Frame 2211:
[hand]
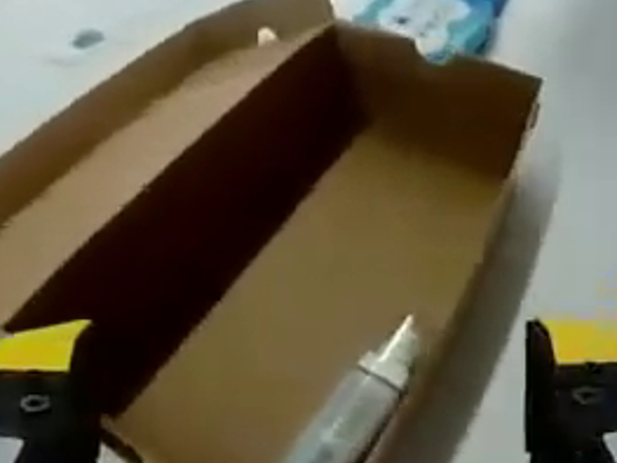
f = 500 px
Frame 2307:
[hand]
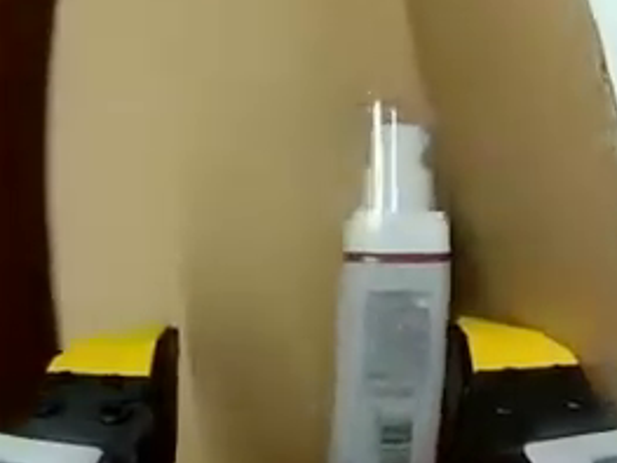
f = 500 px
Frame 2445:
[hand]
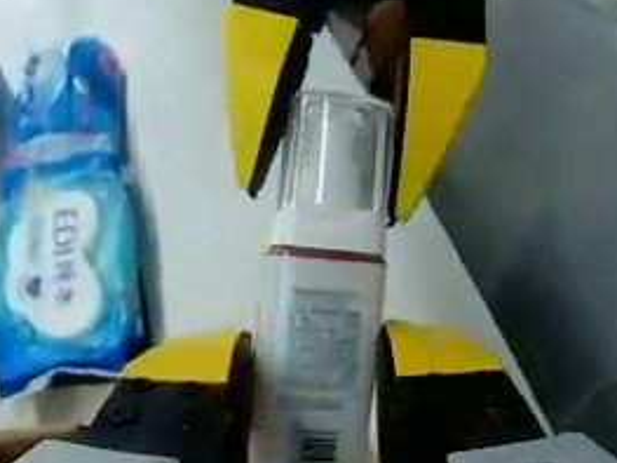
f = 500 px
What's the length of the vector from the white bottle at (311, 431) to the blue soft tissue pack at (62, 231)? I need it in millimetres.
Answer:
Approximately 273 mm.
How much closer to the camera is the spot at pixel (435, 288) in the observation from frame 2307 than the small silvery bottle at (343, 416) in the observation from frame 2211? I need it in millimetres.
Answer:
106 mm.
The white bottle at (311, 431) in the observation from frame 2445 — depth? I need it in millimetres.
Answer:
Approximately 104 mm.
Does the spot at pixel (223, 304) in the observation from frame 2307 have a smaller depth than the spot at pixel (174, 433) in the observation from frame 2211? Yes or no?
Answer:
Yes.
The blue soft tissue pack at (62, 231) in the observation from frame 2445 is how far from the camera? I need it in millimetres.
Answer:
Approximately 315 mm.
